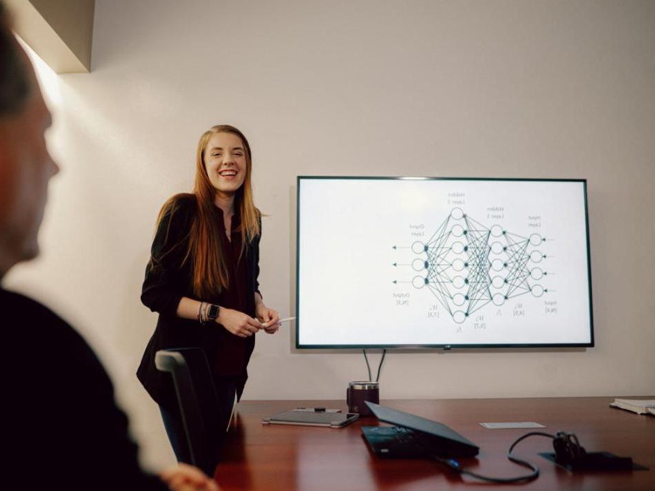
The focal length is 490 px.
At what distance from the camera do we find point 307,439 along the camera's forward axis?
129cm

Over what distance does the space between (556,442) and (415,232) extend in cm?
125

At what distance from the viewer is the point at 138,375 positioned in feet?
5.43

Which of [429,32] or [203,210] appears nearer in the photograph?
[203,210]

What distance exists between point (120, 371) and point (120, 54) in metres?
1.45

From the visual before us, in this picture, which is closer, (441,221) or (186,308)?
(186,308)

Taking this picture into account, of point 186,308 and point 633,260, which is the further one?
point 633,260

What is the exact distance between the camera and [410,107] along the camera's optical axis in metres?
2.35

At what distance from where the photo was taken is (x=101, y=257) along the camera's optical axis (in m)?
2.21

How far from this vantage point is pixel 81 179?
224 cm

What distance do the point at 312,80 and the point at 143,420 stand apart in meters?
1.72

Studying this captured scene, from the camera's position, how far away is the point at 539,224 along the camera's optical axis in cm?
225

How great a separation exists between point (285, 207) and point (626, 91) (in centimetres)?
181

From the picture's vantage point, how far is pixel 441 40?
239cm

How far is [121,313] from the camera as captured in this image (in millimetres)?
2184

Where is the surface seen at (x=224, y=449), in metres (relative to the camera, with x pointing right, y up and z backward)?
(-0.25, -0.50, -1.20)

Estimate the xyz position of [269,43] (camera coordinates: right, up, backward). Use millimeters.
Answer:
(-274, 966, -2338)

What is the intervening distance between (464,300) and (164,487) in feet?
6.74

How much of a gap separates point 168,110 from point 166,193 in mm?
394

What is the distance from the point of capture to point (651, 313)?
7.65 ft

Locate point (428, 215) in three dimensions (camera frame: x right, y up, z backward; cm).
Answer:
(46, 14, -223)
